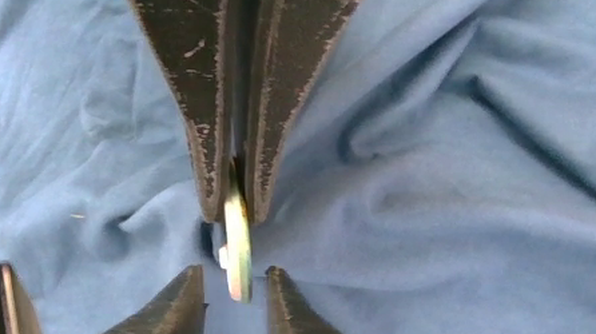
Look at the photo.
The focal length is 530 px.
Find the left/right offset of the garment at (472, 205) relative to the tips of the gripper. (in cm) To be in line with the garment at (472, 205), the fingertips should slide 11.5 centimeters right.
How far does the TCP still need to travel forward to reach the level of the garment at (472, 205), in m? Looking down the gripper's axis, the fingertips are behind the garment at (472, 205) by 0.091 meters.
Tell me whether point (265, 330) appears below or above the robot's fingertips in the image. In the image, point (265, 330) is below the robot's fingertips.
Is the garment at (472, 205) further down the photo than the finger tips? No.
